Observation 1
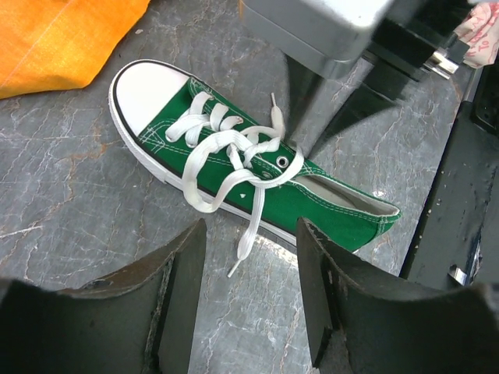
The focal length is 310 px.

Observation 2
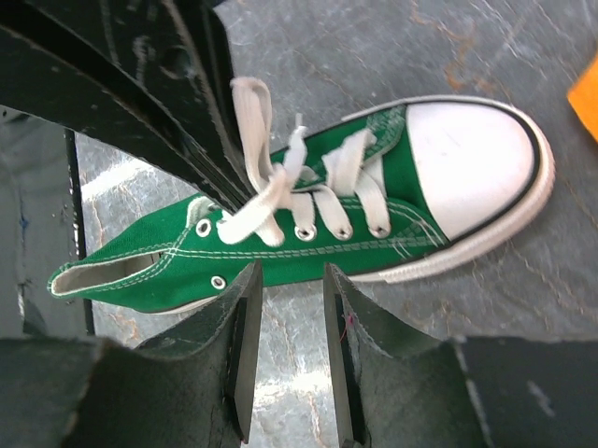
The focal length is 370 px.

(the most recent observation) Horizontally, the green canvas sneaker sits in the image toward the right.
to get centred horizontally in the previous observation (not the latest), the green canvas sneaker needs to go right.
